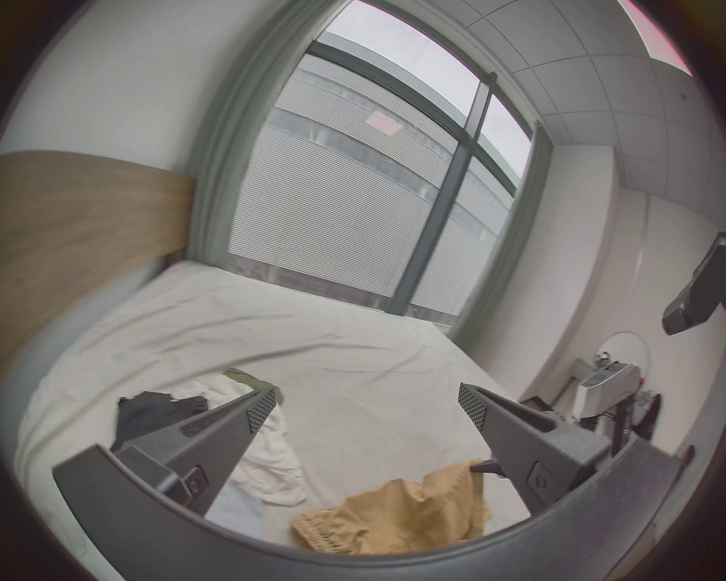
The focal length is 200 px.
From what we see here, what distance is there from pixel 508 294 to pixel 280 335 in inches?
85.56

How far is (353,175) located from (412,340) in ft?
3.813

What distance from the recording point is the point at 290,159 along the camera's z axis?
1047 mm

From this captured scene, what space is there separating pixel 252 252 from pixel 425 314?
1.503 meters

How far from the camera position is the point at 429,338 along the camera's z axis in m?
1.352

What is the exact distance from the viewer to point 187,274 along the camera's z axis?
2.555 feet

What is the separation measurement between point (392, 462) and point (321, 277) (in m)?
1.185

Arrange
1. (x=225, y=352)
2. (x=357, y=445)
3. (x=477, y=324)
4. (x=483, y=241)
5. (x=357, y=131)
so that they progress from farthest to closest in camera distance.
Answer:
(x=477, y=324), (x=483, y=241), (x=357, y=131), (x=225, y=352), (x=357, y=445)

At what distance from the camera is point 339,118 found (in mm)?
1027

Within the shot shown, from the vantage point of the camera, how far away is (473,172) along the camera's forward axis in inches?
56.41

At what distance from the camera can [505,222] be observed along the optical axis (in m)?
1.588

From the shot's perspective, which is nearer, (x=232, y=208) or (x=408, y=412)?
(x=408, y=412)

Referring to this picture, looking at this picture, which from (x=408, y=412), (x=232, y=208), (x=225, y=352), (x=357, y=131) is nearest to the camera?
(x=225, y=352)

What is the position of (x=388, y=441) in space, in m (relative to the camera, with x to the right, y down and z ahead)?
(0.074, 0.430, 0.471)

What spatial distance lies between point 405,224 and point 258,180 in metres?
1.099

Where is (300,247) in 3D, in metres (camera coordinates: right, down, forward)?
(-0.417, -0.291, 1.267)

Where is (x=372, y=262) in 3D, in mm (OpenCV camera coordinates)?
(73, -221, 1502)

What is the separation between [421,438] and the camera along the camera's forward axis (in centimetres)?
50.9

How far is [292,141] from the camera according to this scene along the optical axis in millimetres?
1007

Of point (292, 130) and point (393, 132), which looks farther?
point (393, 132)

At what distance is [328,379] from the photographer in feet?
2.041

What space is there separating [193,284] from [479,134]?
2.271 meters

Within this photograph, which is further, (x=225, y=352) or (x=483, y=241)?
(x=483, y=241)
